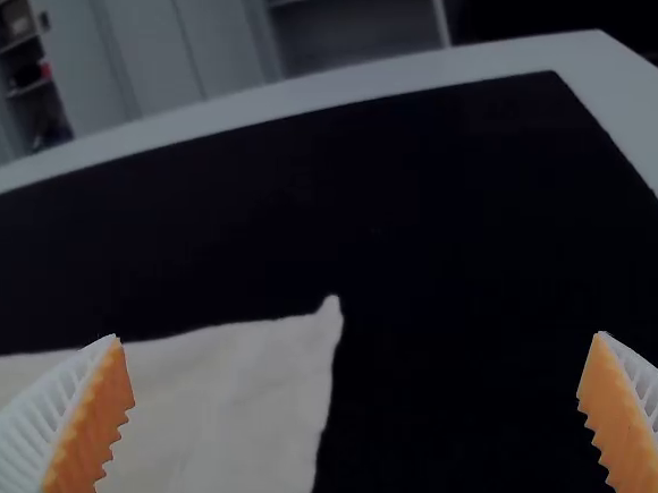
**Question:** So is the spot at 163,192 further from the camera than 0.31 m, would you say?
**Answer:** yes

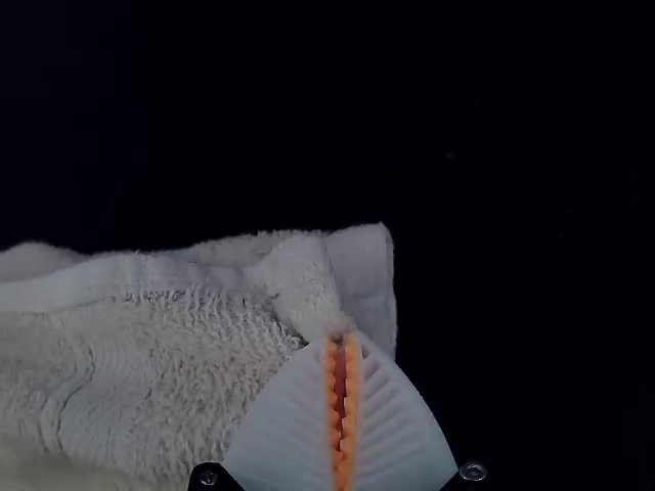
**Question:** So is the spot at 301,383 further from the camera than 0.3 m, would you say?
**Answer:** no

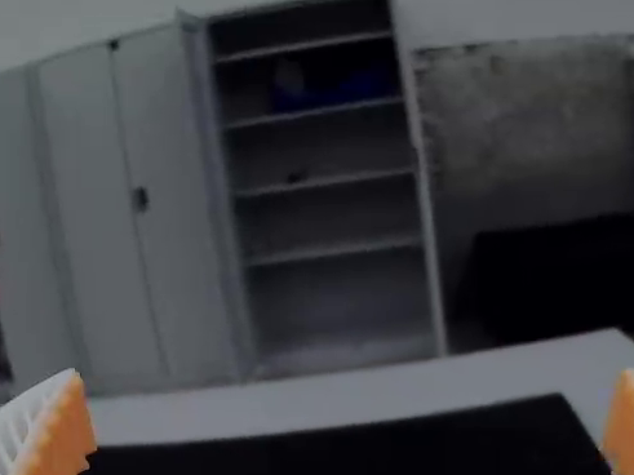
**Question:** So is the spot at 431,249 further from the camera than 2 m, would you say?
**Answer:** yes

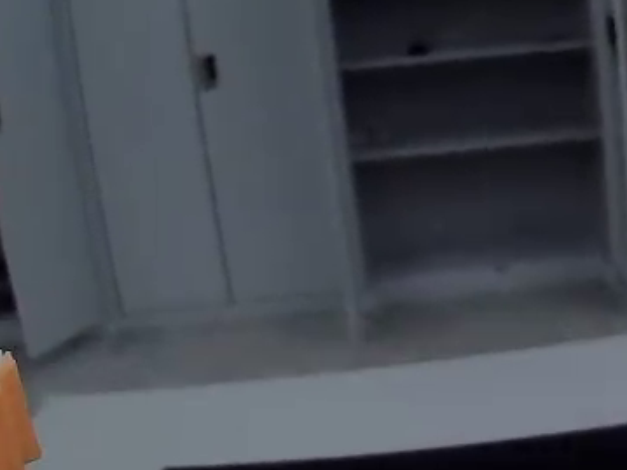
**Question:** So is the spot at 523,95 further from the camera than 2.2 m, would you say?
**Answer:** yes

